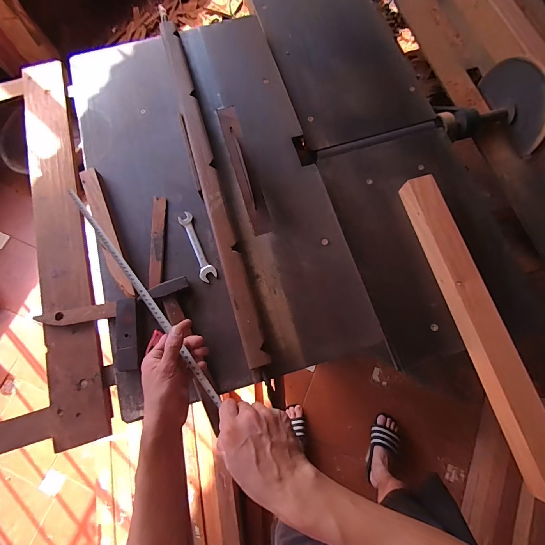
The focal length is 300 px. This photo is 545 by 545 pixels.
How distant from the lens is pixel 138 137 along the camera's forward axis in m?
0.702

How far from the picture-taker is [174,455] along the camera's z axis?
0.380 metres

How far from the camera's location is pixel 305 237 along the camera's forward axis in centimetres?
63.0

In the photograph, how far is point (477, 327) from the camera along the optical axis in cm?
55.5

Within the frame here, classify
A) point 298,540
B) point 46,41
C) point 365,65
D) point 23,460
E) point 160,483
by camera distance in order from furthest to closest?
point 46,41 → point 23,460 → point 365,65 → point 298,540 → point 160,483

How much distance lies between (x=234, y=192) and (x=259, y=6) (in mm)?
614

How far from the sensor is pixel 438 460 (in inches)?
47.34

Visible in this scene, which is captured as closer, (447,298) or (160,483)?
(160,483)

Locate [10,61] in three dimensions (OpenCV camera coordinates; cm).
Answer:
(-123.0, -99.4, 143.0)

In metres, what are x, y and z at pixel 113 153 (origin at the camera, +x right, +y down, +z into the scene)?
(-0.362, -0.272, 0.692)

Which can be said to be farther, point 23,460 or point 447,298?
point 23,460

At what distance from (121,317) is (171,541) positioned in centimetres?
34.9

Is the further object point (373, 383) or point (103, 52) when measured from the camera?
point (373, 383)

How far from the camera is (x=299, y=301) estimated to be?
59.5cm

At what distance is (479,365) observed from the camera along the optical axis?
1.829 ft

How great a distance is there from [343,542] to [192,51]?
0.987 metres

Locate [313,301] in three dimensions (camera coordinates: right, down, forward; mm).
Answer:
(80, 58, 596)

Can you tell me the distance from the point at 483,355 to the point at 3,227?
1870 mm

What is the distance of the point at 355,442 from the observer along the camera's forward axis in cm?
123.5

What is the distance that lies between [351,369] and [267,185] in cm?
94.4

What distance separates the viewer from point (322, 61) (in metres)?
0.781

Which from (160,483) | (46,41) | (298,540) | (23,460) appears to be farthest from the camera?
(46,41)

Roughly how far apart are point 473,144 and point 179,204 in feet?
2.465
